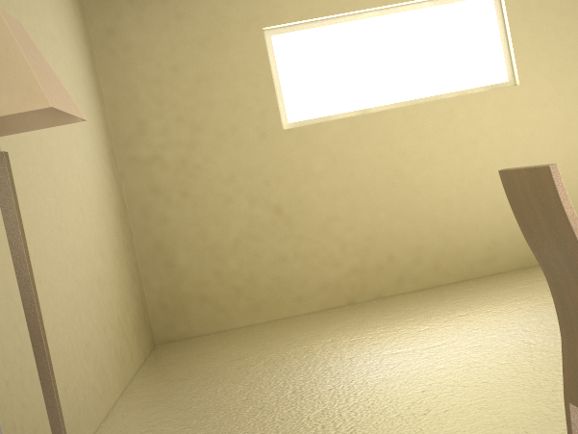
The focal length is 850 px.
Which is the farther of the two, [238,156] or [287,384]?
[238,156]

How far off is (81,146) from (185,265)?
1.67 metres

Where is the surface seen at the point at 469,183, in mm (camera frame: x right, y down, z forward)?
(1521, -283, 7095)

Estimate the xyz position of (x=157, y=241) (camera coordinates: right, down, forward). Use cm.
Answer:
(-107, 20, 703)

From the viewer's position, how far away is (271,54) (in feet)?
23.3

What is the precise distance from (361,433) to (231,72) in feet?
13.4

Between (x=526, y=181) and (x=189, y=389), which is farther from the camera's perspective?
(x=189, y=389)

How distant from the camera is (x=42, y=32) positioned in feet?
17.2

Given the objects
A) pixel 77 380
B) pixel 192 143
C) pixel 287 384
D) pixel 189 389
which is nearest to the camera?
pixel 77 380

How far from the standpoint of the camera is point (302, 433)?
375 centimetres

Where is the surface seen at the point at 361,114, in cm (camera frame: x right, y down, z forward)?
(61, -86, 714)

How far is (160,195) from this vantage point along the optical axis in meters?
7.02

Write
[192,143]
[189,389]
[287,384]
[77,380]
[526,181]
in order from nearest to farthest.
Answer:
[526,181]
[77,380]
[287,384]
[189,389]
[192,143]

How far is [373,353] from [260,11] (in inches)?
128

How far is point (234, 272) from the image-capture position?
23.2 feet

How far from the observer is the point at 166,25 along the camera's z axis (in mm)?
6983

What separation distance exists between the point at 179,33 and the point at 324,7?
120 cm

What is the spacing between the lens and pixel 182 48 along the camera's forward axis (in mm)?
6992

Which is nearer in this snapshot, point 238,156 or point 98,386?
point 98,386

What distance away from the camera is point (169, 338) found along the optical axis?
7.06m

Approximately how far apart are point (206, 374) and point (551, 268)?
3660mm

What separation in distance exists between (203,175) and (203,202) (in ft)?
0.72

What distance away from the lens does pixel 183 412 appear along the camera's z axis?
181 inches
